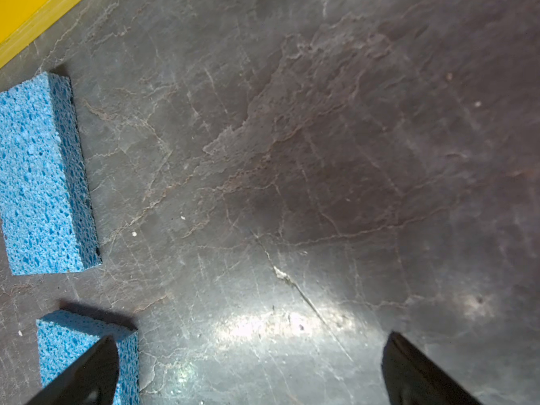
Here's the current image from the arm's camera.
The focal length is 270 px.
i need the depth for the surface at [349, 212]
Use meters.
It's 0.129 m away.

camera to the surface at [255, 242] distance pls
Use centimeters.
Around 14.3 cm.

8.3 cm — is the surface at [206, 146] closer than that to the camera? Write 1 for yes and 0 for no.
0

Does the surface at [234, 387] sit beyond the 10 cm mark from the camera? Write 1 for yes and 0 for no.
1

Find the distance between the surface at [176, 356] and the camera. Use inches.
Maybe 6.5 in.

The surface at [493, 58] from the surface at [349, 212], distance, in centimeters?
Roughly 7.5 cm in a straight line.

